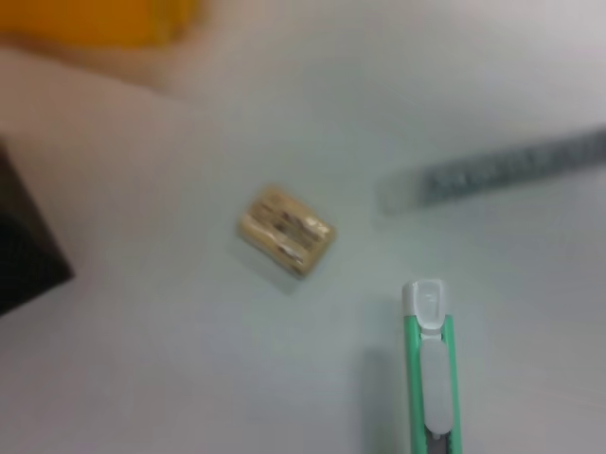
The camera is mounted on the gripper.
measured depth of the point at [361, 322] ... 8.7 in
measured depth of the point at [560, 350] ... 8.8 in
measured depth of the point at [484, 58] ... 10.4 in
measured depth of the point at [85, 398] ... 8.0 in
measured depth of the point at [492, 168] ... 9.2 in
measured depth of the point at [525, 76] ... 10.4 in
